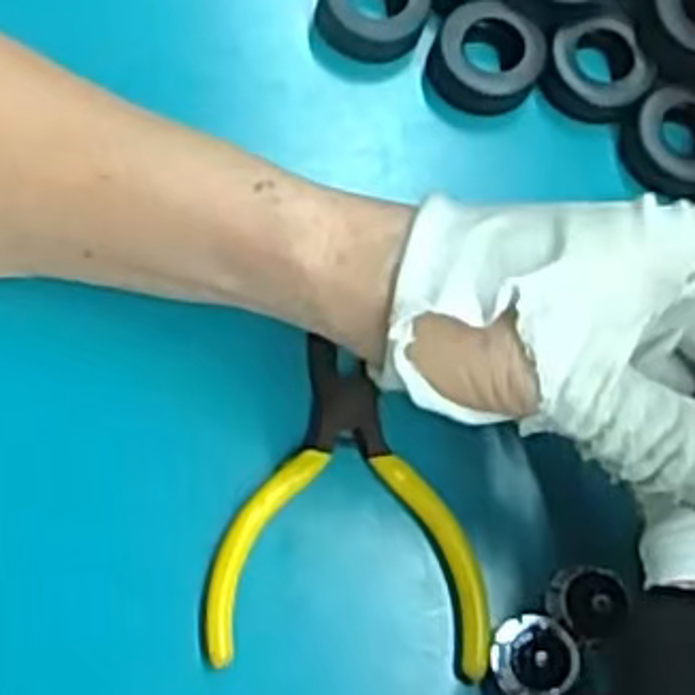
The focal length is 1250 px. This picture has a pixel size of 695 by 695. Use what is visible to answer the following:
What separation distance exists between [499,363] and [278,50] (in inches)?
6.66

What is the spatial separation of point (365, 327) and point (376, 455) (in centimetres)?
6.6

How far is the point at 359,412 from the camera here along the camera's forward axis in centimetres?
39.1

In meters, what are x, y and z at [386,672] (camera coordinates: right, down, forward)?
(0.011, 0.095, 0.372)

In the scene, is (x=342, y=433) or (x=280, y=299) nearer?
(x=280, y=299)

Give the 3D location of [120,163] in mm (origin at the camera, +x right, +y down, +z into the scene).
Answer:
(-62, -51, 338)

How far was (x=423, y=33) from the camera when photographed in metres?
0.434

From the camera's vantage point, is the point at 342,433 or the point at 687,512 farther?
the point at 342,433

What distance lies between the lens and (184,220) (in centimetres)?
33.9

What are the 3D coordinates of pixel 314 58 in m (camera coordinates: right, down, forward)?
(-0.012, -0.101, 0.437)

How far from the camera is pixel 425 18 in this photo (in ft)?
1.405

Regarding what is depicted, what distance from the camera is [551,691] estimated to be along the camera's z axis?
14.21 inches

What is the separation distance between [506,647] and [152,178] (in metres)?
0.166

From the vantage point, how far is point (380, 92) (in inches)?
17.22

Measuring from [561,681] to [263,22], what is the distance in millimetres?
236

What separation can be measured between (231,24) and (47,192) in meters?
0.121

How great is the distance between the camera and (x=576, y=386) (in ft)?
1.042

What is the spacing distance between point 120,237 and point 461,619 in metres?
0.150

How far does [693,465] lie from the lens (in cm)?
31.4

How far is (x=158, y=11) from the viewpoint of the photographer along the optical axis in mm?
432
